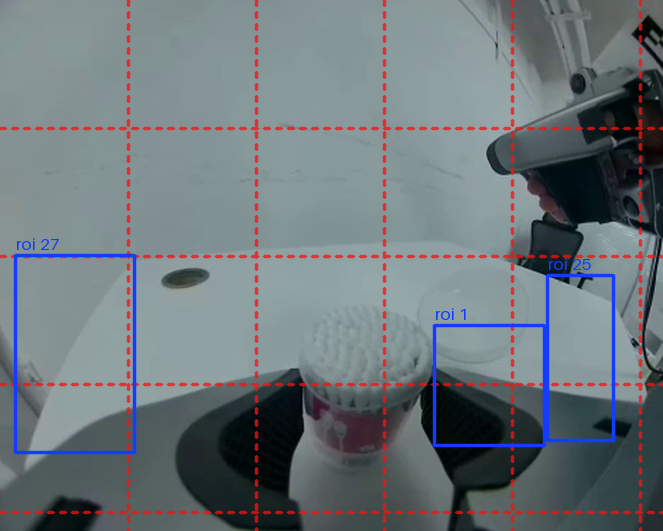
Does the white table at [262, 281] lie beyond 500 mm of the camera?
no
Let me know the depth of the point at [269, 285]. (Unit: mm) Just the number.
290
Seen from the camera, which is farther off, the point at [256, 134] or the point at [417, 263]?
point at [256, 134]
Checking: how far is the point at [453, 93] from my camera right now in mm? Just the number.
759
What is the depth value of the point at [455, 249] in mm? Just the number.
628
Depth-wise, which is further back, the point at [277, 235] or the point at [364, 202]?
point at [364, 202]
